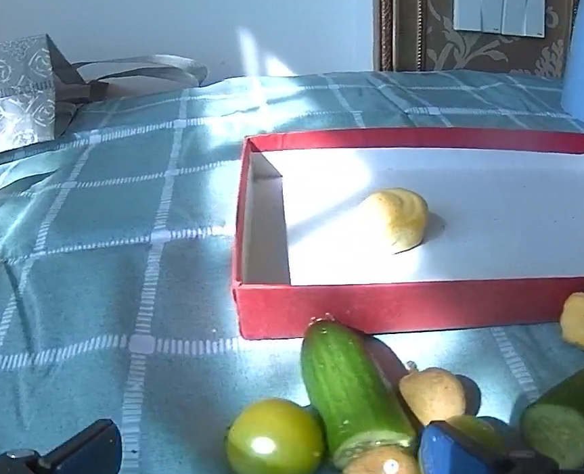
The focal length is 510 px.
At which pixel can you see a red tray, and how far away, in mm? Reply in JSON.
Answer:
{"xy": [422, 314], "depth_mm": 233}

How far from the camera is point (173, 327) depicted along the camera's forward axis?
0.25 meters

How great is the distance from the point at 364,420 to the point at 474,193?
24.2 cm

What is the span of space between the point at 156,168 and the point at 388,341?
0.27 m

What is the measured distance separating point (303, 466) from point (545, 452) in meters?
0.10

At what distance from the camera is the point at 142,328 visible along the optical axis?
0.24 meters

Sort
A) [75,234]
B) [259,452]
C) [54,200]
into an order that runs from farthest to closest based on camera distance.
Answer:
1. [54,200]
2. [75,234]
3. [259,452]

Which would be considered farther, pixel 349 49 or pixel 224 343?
pixel 349 49

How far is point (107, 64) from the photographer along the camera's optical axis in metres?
0.57

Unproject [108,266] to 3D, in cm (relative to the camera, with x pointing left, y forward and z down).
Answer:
(11.1, 29.3, 1.6)

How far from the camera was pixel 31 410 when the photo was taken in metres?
0.20

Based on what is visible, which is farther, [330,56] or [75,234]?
[330,56]

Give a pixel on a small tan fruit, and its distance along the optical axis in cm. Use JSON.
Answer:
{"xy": [432, 396], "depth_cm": 17.9}

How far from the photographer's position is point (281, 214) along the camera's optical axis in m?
0.34

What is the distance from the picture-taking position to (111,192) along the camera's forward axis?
387mm

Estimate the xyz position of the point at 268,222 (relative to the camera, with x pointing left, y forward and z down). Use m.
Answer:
(0.015, 0.329, -0.009)

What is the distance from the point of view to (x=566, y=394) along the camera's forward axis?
0.17 metres

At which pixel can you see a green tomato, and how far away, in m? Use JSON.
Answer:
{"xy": [276, 443], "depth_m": 0.160}

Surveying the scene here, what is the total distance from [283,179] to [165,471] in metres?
0.25

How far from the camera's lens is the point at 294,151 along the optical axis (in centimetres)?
38.3
